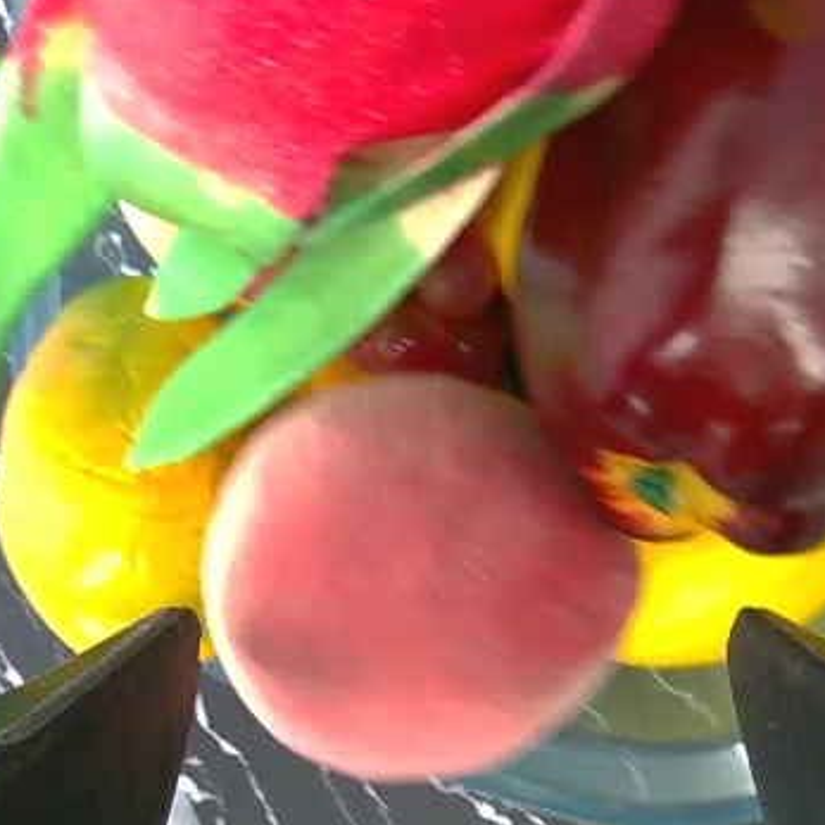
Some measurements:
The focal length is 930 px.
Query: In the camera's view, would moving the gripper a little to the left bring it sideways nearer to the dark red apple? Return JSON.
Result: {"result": "no"}
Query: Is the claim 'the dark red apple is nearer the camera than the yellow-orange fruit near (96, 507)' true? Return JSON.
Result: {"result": "yes"}
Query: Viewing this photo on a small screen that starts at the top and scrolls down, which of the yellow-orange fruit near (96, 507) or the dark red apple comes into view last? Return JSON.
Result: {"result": "the yellow-orange fruit"}
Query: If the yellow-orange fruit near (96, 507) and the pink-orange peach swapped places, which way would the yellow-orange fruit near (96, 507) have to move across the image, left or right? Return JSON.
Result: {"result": "right"}
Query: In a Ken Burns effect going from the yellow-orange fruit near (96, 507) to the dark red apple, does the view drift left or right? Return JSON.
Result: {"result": "right"}
